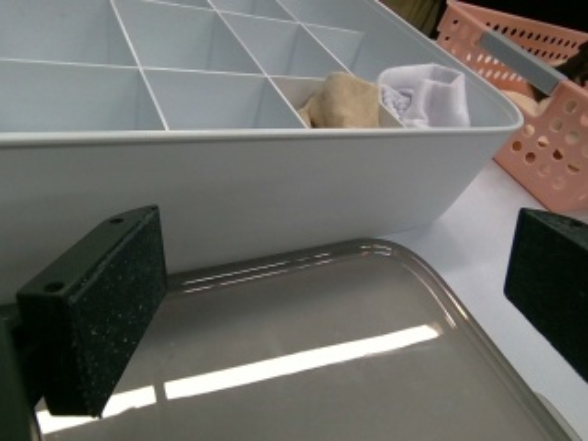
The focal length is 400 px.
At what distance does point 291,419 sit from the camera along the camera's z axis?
0.14 meters

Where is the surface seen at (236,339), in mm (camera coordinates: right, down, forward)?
(-22, 46, 155)

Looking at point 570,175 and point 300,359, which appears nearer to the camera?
point 300,359

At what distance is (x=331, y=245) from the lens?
0.665ft

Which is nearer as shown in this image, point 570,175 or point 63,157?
point 63,157

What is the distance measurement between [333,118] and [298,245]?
0.07m

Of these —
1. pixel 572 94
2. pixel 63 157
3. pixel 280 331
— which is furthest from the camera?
pixel 572 94

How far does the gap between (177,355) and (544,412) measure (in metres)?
0.15

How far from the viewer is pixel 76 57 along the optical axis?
0.23m

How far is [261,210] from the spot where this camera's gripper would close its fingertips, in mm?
49

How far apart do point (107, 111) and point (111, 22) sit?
2.63 inches

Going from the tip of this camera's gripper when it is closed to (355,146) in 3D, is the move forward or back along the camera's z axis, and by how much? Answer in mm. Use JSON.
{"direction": "forward", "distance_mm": 34}

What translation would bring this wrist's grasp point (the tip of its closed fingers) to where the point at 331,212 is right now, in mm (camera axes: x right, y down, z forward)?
(7, -11, 65)

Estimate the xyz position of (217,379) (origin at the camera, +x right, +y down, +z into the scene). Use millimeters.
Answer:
(-27, 57, 142)

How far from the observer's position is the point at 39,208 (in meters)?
0.11

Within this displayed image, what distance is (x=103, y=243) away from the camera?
0.08 meters

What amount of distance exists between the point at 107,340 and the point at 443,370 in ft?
0.48

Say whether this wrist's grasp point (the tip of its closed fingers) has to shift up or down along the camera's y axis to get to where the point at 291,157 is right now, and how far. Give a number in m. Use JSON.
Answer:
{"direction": "up", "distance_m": 0.029}

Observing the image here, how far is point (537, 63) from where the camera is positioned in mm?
293

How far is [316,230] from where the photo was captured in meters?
0.19

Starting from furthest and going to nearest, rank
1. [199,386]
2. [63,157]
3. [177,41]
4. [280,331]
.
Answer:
[177,41] > [280,331] > [199,386] > [63,157]

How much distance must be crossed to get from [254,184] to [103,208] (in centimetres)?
4.9

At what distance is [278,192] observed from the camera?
150 mm

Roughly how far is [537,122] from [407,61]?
119 millimetres

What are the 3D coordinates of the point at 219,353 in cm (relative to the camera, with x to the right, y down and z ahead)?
(-2.8, 5.0, 14.9)

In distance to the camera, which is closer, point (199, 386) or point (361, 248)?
point (199, 386)

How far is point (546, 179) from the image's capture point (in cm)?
30.8
